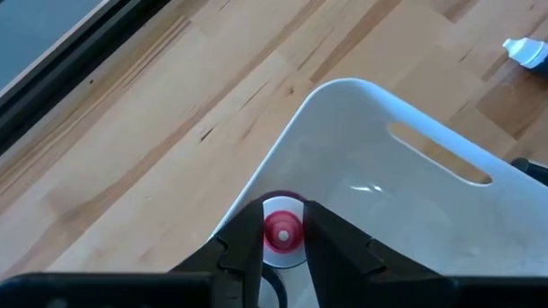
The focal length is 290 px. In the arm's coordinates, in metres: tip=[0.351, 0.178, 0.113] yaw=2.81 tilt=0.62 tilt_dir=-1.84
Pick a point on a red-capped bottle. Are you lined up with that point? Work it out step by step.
Red-capped bottle: pixel (283, 231)
Going straight down, the gripper lands at: (288, 216)
Offset right in the image ≈ -0.002 m
Offset up in the image ≈ -0.006 m
Image right, in the arm's axes = (cos(yaw), sin(yaw)) = (cos(2.81), sin(2.81)) = (-0.946, 0.326)
Image up, in the arm's axes = (-sin(yaw), cos(yaw)) = (-0.326, -0.946)
Move = offset right × image right + offset up × image up = -0.002 × (-0.946, 0.326) + (-0.006) × (-0.326, -0.946) = (0.004, 0.005) m
Goal = tip + move = (0.351, 0.178) + (0.004, 0.005) = (0.355, 0.183) m
Distance to move = √(0.004² + 0.005²) = 0.006 m
Lined up (within 0.02 m)? 0.006 < 0.02, so yes
